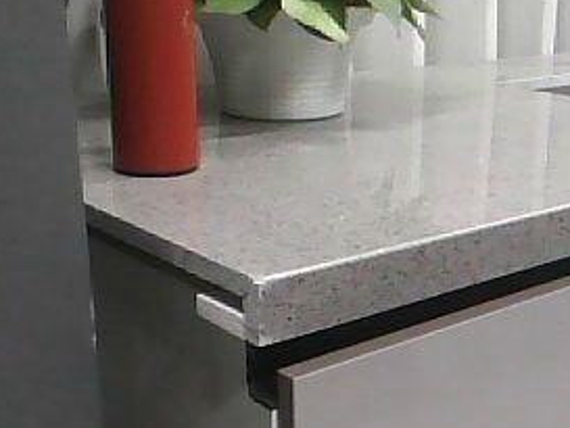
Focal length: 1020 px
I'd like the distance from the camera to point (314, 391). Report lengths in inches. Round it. Roughly 26 in from the viewpoint.
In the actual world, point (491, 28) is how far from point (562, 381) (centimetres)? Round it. approx 91 cm
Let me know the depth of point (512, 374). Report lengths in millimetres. That's 756 mm.
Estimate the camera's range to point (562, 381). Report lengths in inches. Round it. I'd say 31 in.
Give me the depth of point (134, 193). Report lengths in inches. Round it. Approximately 32 in.
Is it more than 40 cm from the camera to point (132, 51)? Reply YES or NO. YES
